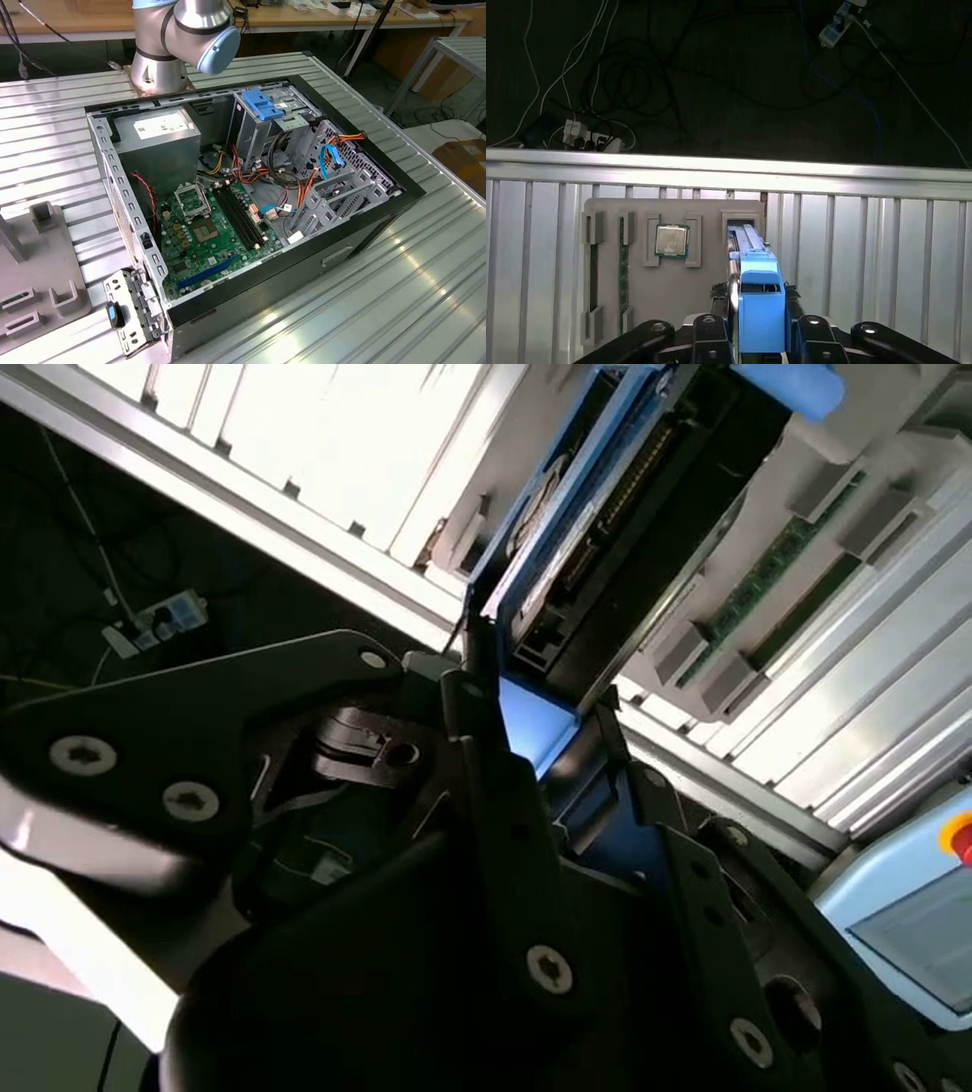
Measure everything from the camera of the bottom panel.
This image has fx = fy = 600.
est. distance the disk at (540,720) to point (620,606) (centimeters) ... 3.0
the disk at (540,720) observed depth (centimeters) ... 13.3
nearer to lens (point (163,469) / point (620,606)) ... point (620,606)
